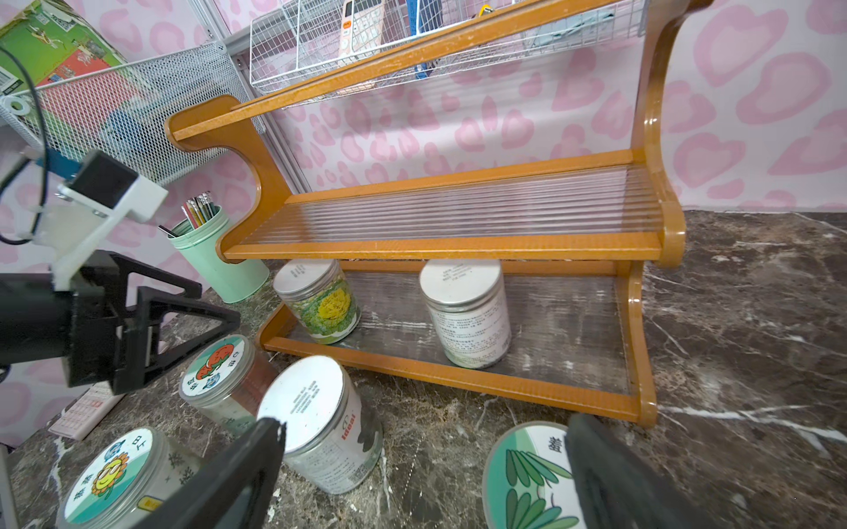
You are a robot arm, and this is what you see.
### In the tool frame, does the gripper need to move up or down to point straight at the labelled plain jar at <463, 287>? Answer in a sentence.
In the gripper's frame, the vertical direction toward the labelled plain jar at <463, 287> is down.

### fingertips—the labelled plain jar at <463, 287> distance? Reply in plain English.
Straight-line range from the fingertips to the labelled plain jar at <463, 287>: 19.9 centimetres.

